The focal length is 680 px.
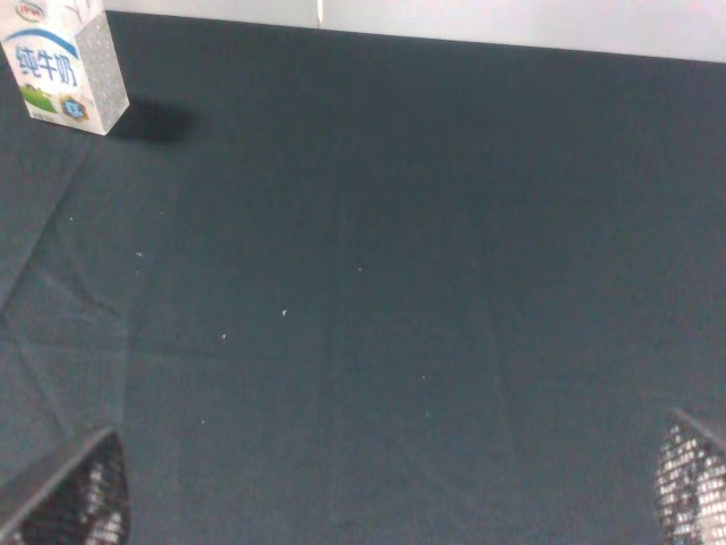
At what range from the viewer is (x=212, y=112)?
1.816 ft

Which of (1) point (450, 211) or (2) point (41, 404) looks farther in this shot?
(1) point (450, 211)

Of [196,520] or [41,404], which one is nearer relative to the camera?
[196,520]

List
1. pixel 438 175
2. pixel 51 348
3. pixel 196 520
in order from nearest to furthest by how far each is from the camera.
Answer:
1. pixel 196 520
2. pixel 51 348
3. pixel 438 175

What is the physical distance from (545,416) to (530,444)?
0.021m

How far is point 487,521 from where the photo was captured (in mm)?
349

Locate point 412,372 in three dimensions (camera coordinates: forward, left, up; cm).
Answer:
(40.3, -3.0, -5.6)

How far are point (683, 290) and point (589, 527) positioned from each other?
182mm

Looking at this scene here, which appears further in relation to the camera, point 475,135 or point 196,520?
point 475,135

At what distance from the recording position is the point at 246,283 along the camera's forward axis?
17.45 inches

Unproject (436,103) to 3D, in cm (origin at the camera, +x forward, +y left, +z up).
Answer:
(57.1, -6.3, 14.4)

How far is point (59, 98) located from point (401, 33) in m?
0.298

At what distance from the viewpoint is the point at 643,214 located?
494mm

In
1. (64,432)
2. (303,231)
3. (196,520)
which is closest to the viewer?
(196,520)

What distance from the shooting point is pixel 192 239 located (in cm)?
46.6

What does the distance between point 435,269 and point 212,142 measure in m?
0.206

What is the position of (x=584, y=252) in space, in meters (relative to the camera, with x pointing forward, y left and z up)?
(0.468, -0.152, 0.017)

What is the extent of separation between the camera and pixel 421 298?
1.440ft

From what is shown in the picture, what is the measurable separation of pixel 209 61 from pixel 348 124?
14.5 centimetres

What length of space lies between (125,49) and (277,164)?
0.202 metres

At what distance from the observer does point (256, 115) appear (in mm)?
553

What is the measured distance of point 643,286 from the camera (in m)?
0.450

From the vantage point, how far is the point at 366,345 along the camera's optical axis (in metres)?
0.414
